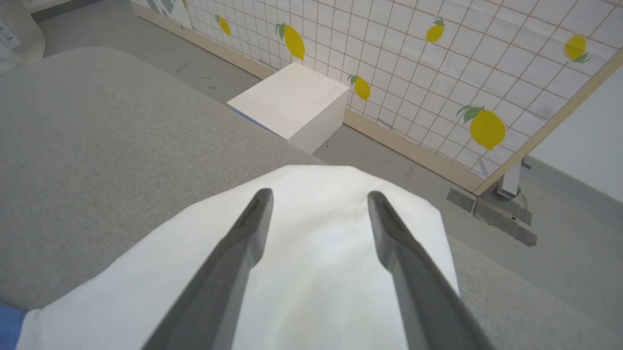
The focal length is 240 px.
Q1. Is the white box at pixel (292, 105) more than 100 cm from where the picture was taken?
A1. No.

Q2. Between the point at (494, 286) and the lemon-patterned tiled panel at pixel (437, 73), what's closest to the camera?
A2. point at (494, 286)

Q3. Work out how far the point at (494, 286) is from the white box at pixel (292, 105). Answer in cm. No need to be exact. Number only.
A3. 59

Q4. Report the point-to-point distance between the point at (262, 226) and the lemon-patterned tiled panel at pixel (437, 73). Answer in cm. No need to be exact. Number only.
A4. 62

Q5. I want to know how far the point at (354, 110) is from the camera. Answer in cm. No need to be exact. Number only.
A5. 78

